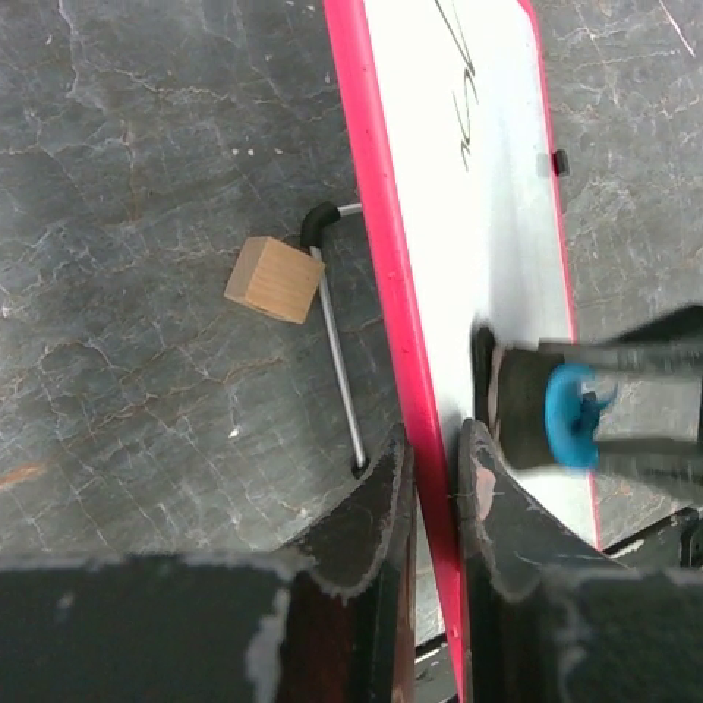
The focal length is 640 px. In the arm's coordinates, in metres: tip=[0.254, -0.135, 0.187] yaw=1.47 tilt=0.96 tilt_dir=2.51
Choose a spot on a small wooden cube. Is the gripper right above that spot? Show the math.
Small wooden cube: at (273, 280)
Where the gripper would land: (218, 364)
Error right in the image ≈ 0.016 m
Error up in the image ≈ 0.039 m
Image right, in the arm's axes = (cos(yaw), sin(yaw)) = (cos(1.47), sin(1.47)) = (0.101, 0.995)
Image up, in the arm's axes = (-sin(yaw), cos(yaw)) = (-0.995, 0.101)
Move = error right × image right + error up × image up = 0.016 × (0.101, 0.995) + 0.039 × (-0.995, 0.101) = (-0.037, 0.020) m
Goal = tip + move = (0.254, -0.135) + (-0.037, 0.020) = (0.217, -0.115) m
Length of the move = √((-0.037)² + 0.020²) = 0.042 m
Lined up (within 0.02 m)? 0.042 ≥ 0.02, so no
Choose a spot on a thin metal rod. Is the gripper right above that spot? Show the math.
Thin metal rod: at (340, 359)
Where the gripper would land: (218, 364)
Error right in the image ≈ 0.062 m
Error up in the image ≈ -0.002 m
Image right, in the arm's axes = (cos(yaw), sin(yaw)) = (cos(1.47), sin(1.47)) = (0.101, 0.995)
Image up, in the arm's axes = (-sin(yaw), cos(yaw)) = (-0.995, 0.101)
Move = error right × image right + error up × image up = 0.062 × (0.101, 0.995) + (-0.002) × (-0.995, 0.101) = (0.008, 0.061) m
Goal = tip + move = (0.254, -0.135) + (0.008, 0.061) = (0.262, -0.074) m
Length of the move = √(0.008² + 0.061²) = 0.062 m
Lined up (within 0.02 m)? 0.062 ≥ 0.02, so no
